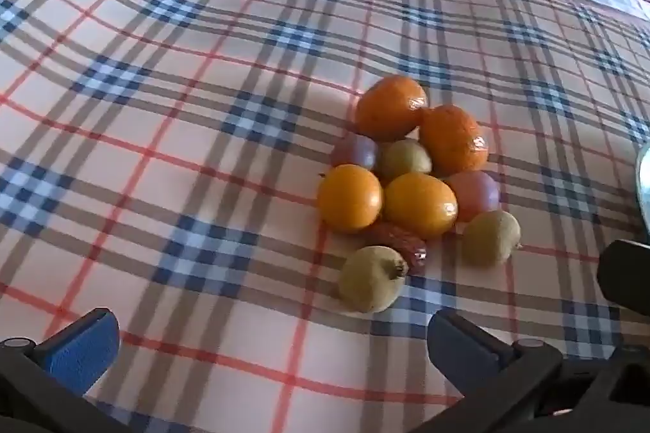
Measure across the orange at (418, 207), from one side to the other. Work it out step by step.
Physical size ≈ 3.0 cm
Opposite edges: (407, 230), (434, 177)
Size in pixels = √((434 − 407)² + (230 − 177)²) = 59 px
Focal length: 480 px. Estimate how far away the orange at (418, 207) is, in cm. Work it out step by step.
Depth = focal length × physical size ÷ size in pixels = 480 × 3.0 ÷ 59 = 24.4 cm
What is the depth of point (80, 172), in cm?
23.4
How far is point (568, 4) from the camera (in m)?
0.442
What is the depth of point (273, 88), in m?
0.299
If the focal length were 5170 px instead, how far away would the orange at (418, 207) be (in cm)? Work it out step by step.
Depth = focal length × physical size ÷ size in pixels = 5170 × 3.0 ÷ 59 = 262.9 cm
